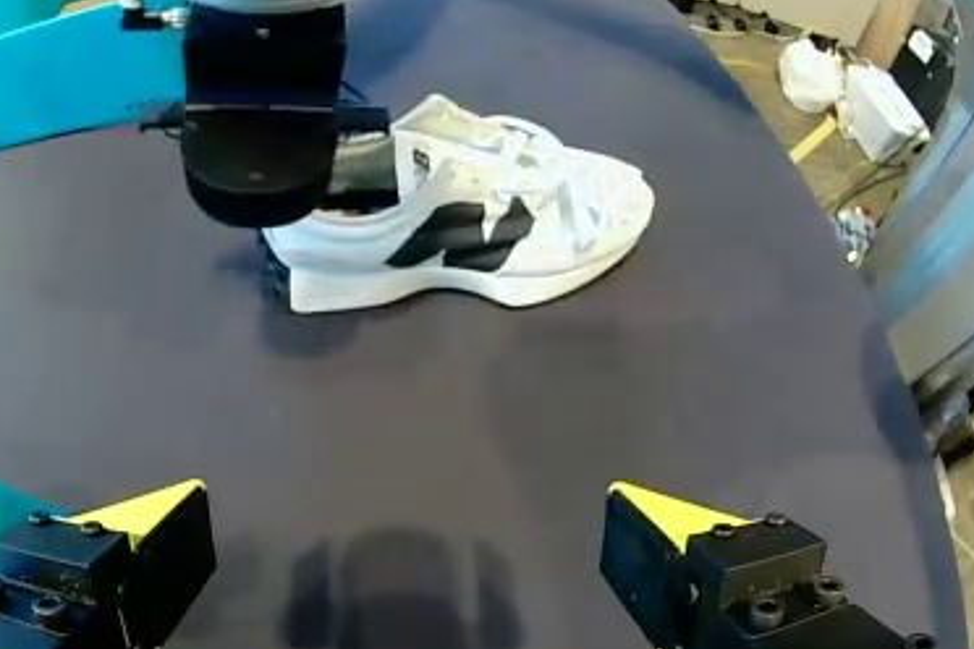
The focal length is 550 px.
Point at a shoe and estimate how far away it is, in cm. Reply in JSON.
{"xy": [506, 215], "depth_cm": 35.2}
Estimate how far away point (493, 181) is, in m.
0.343
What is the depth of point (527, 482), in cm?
32.2
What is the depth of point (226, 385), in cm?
35.5
